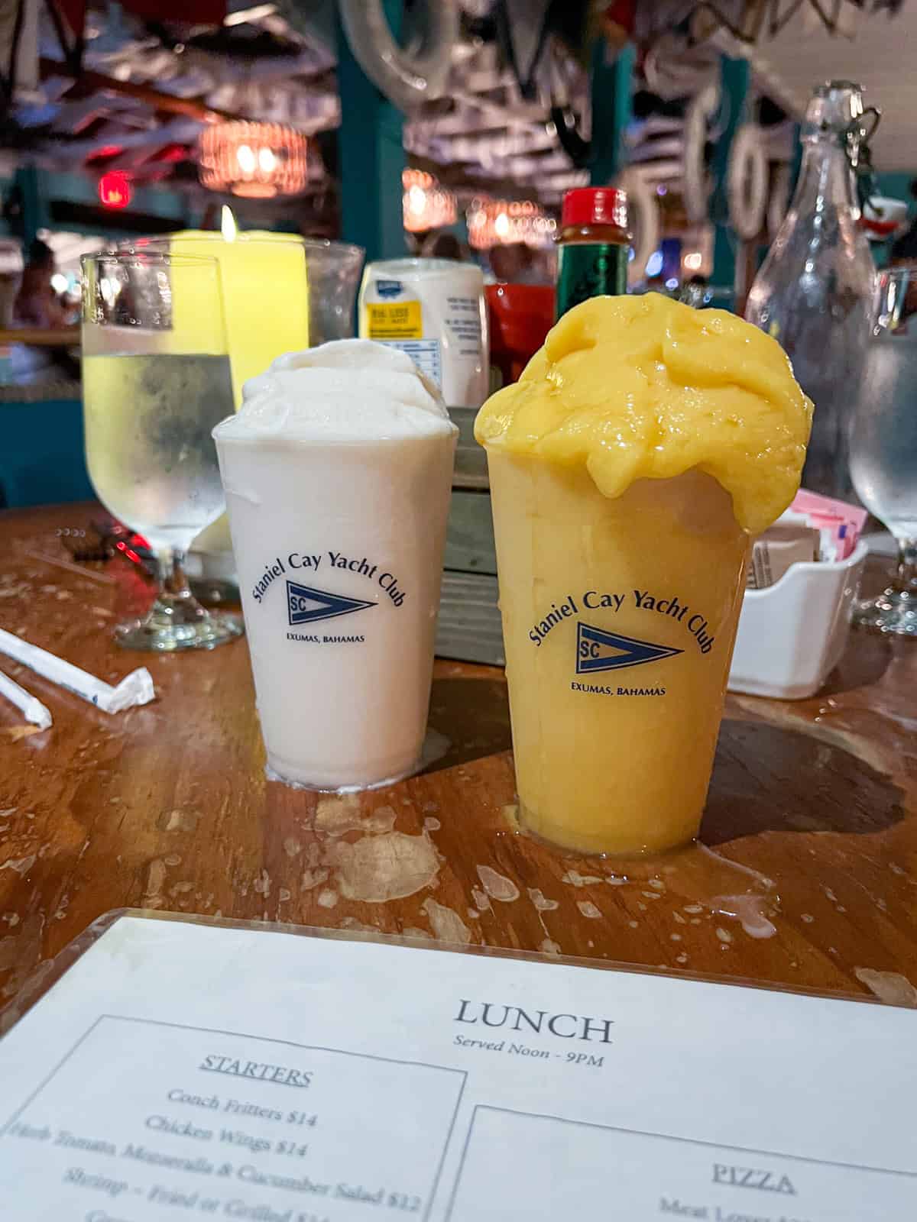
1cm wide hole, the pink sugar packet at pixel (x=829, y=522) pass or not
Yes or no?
No.
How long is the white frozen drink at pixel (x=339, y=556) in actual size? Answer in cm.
14.1
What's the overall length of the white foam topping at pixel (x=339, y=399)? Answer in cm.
7.0
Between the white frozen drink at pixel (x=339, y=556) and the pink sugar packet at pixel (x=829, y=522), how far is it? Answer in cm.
23.2
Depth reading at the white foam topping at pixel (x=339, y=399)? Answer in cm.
37.5
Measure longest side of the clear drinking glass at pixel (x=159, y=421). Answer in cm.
17.6
